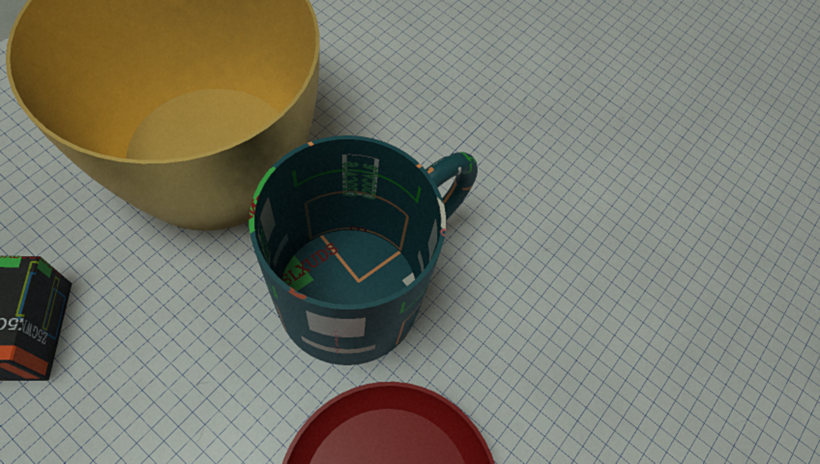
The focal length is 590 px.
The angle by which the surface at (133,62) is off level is 77 degrees.
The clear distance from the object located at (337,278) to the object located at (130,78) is 1.2 centimeters.
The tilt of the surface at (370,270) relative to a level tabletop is 0 degrees.
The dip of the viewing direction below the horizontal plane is 63 degrees.
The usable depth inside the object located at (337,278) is 8.6 centimeters.
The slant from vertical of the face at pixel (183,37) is 13 degrees.
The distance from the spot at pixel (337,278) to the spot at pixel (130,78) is 16.2 centimeters.
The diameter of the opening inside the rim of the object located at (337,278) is 7.3 centimeters.
